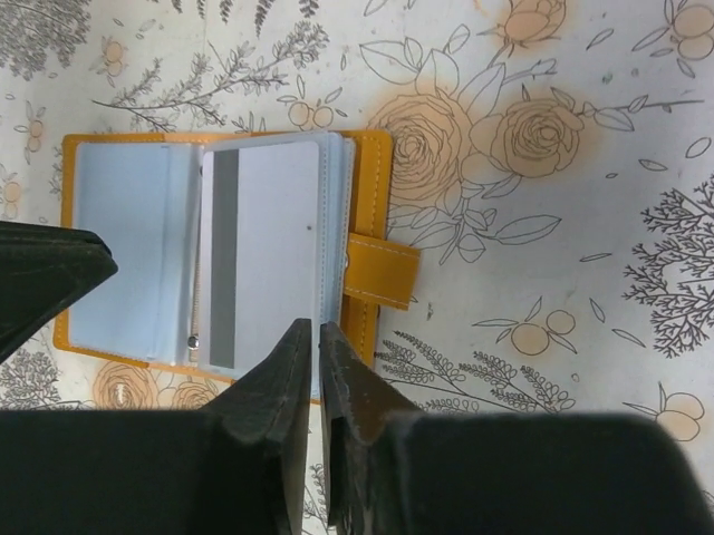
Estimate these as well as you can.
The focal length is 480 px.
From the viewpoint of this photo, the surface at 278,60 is 7.6 in away.
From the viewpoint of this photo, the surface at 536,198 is 6.5 in away.
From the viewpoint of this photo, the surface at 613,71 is 6.2 in away.
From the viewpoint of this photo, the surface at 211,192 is 7.4 in away.
